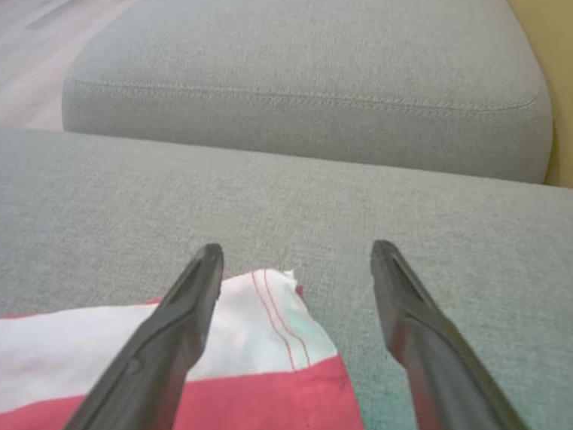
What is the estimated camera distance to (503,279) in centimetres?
16.1

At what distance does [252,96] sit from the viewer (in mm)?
376

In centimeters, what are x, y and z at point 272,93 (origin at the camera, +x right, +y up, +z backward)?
(-1.3, 12.0, -37.2)

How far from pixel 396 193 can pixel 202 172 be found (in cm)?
11.9

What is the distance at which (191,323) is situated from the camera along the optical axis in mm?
82

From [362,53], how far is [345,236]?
26.3 centimetres

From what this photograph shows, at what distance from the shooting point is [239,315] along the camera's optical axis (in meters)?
0.134

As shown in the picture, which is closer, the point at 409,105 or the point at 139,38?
the point at 409,105

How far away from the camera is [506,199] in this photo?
0.676 feet

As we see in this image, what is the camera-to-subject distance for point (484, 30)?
1.353 ft

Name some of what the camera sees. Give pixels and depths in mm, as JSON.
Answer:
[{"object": "grey seat cushion", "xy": [321, 51], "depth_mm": 382}]

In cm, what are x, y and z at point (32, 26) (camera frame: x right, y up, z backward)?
(-102.2, 75.7, -148.7)

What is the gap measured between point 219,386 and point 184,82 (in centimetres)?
34.5

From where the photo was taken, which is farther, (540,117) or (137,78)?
(137,78)

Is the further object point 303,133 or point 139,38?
point 139,38

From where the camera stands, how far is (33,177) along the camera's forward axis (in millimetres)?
235

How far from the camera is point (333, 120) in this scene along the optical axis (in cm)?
36.5

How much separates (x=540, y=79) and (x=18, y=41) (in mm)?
1713
